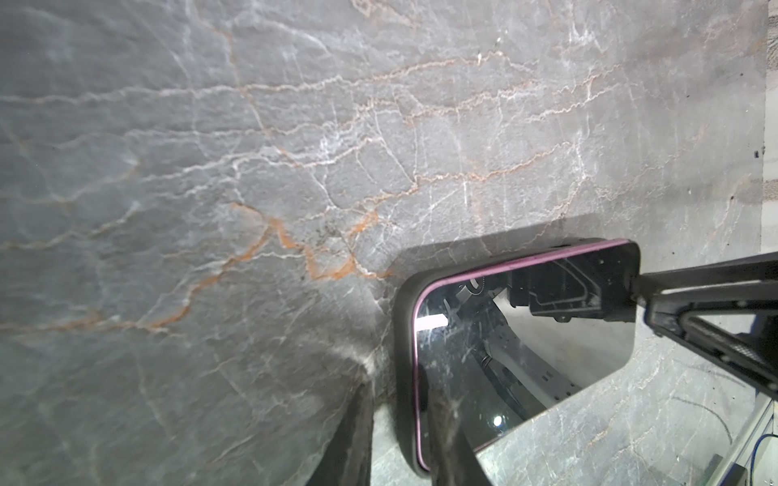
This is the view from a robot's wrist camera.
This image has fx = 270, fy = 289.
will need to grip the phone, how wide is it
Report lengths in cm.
Roughly 7.3 cm.
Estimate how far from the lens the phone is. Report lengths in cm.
About 11.8 cm from the camera.
